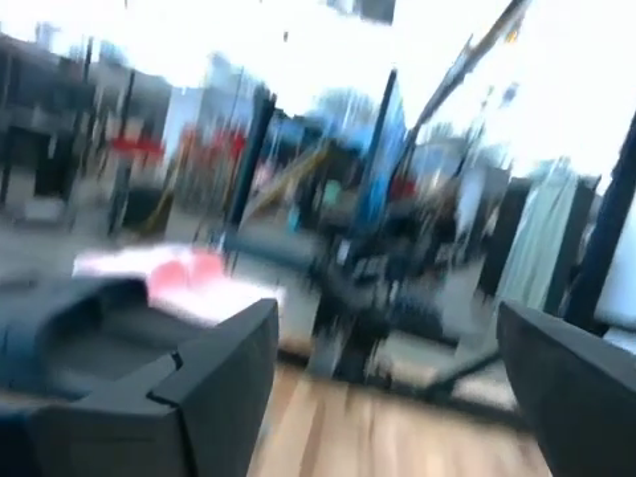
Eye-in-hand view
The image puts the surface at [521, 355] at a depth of 9 cm.
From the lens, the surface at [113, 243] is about 360 cm away.
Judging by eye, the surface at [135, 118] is 365 cm from the camera.
